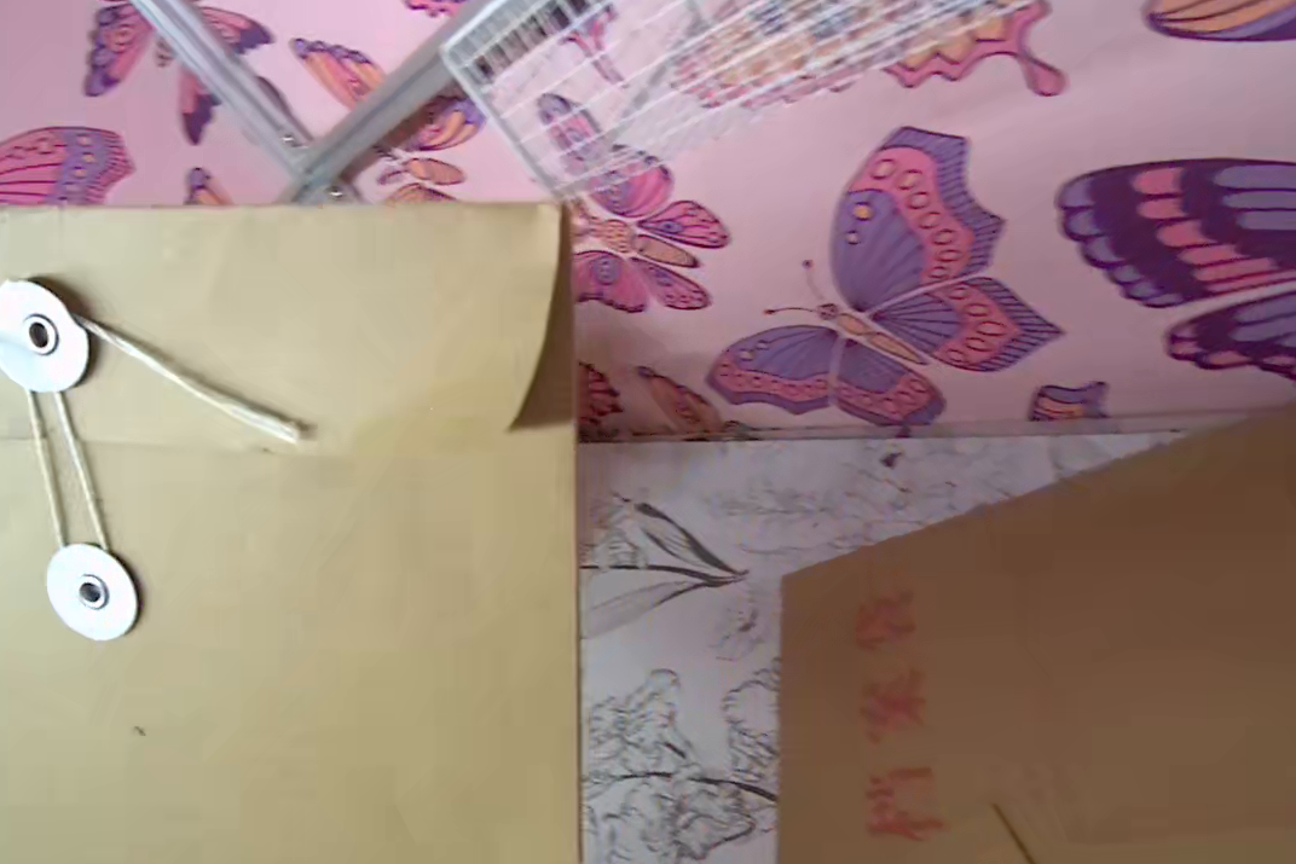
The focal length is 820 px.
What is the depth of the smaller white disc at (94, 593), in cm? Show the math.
True span ≈ 2.5 cm
Edge pixels: (51, 561), (133, 623)
Span in pixels = √((133 − 51)² + (623 − 561)²) = 103 px
Depth = focal length × true span / span in pixels = 820 × 2.5 / 103 = 19.9 cm
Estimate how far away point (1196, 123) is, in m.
0.383
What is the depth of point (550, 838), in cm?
20.0
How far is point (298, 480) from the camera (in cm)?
18.2
